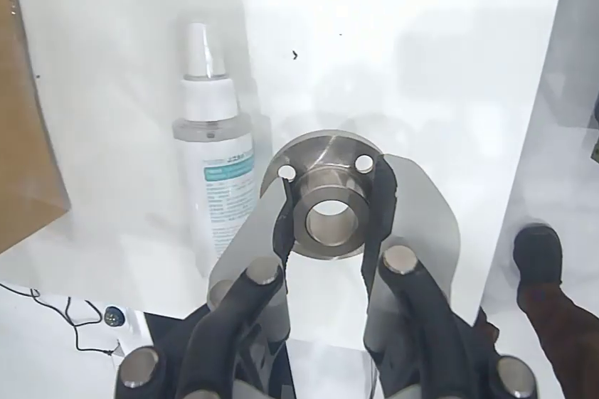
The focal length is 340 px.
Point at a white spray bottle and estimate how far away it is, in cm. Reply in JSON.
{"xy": [217, 157], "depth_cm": 16.9}
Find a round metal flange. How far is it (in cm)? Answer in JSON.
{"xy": [326, 154], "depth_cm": 12.0}
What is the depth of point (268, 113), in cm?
18.9
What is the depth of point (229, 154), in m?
0.171
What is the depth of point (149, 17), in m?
0.179
